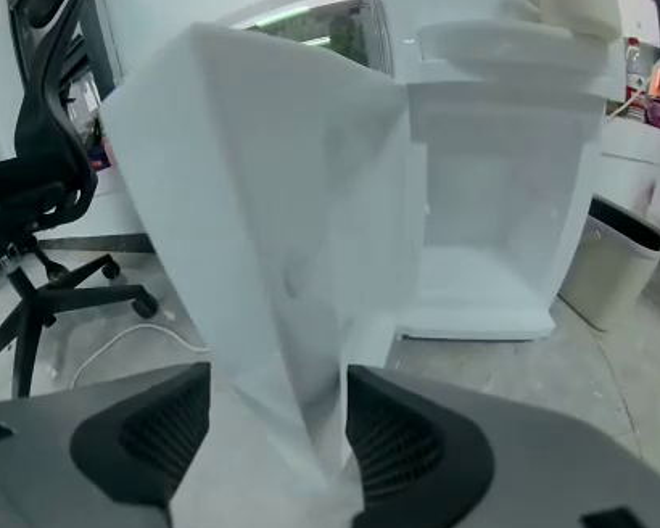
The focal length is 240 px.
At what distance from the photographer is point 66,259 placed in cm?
86.6

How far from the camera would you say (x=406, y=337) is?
1.464 feet

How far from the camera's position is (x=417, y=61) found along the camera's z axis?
202mm

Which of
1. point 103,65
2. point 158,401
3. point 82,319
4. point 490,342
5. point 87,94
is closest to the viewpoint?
point 158,401

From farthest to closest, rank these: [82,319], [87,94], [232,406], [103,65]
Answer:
[87,94] > [103,65] > [82,319] > [232,406]

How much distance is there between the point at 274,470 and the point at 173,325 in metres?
0.411

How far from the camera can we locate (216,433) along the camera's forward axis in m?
0.322

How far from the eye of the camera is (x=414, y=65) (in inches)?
8.04

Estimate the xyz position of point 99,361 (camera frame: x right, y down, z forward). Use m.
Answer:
(-0.541, 0.256, 0.403)

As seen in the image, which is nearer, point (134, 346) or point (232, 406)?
point (232, 406)

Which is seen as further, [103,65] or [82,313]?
[103,65]

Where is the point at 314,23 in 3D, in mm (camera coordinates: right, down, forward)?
(-4, -826, 623)

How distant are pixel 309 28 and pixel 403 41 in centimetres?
75.1

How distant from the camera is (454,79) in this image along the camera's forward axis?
20.4cm

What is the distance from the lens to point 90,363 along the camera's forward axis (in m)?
0.394

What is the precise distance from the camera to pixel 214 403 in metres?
0.365

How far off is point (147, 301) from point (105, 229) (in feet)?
2.265

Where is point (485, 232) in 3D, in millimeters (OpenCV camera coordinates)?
(305, -56, 453)

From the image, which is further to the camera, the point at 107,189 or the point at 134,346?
the point at 107,189

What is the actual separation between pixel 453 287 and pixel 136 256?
1124mm

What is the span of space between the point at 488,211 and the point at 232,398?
0.572m

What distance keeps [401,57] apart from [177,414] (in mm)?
318

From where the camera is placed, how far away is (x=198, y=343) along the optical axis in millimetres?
470
